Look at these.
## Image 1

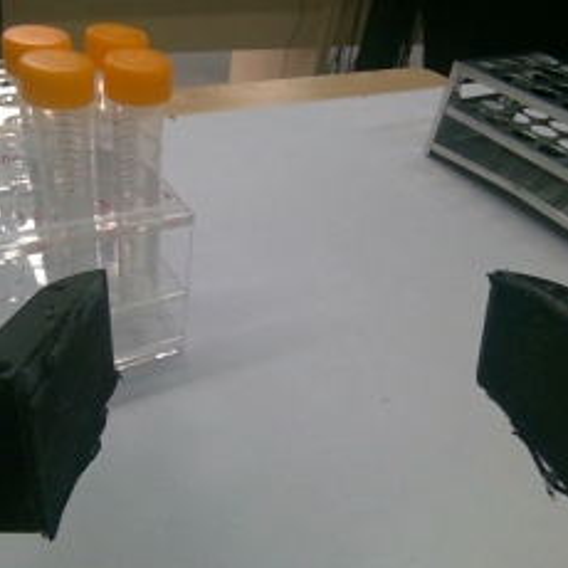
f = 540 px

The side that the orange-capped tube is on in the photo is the left.
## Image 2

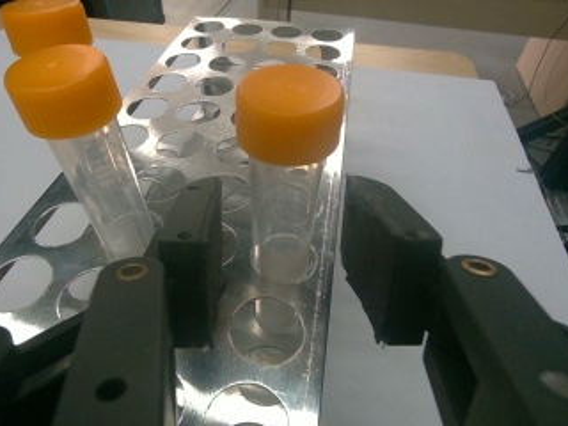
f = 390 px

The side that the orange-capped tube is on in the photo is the left.
